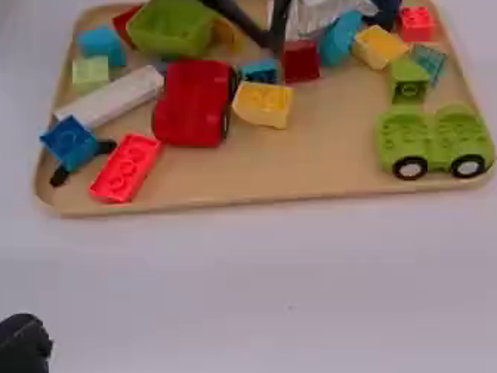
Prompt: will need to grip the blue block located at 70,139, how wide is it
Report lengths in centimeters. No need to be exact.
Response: Probably around 4 cm.

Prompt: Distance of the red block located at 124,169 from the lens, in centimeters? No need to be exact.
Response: 46 cm.

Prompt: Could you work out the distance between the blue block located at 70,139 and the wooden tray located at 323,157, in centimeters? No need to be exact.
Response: That's roughly 21 cm.

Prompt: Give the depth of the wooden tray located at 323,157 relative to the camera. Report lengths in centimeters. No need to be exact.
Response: 50 cm, roughly.

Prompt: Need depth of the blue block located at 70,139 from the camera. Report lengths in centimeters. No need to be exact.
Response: About 46 cm from the camera.

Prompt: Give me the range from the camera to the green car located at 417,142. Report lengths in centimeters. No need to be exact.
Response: That's 48 cm.

